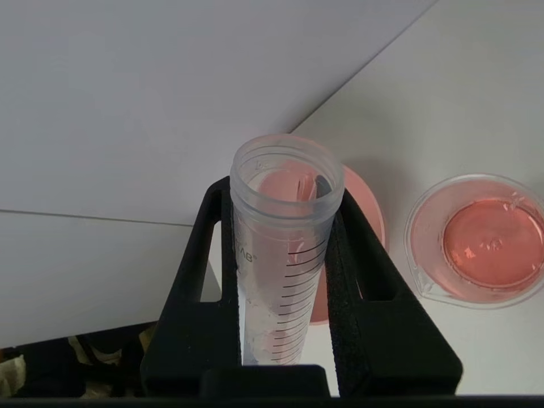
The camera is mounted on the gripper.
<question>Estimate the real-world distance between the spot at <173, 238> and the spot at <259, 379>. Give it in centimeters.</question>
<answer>My estimate is 50.2 cm.</answer>
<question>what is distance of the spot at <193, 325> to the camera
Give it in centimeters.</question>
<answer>Approximately 7.3 cm.</answer>
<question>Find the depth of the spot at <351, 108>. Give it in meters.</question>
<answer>Estimated at 0.398 m.</answer>
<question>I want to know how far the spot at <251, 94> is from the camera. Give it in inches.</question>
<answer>Roughly 13.8 in.</answer>
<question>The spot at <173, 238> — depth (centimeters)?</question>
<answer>Somewhere near 54.0 cm.</answer>
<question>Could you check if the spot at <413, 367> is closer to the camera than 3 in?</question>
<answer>Yes.</answer>
